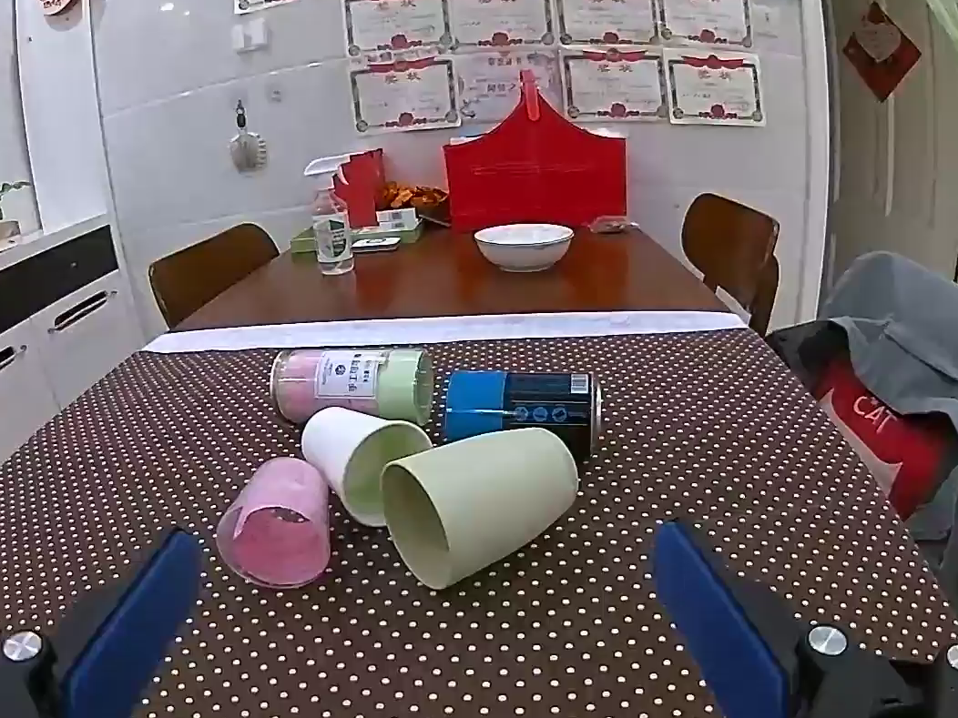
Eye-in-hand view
Determine the physical width of the pale green cup near 470,502. No need to be exact. -> About 7 cm
the pink cup near 273,539 or the blue-and-black can nearer to camera -> The pink cup
How long do you think the pale green cup near 470,502 is? No need to be exact. -> About 12 cm
the depth at the white bowl? No need to be exact. -> About 87 cm
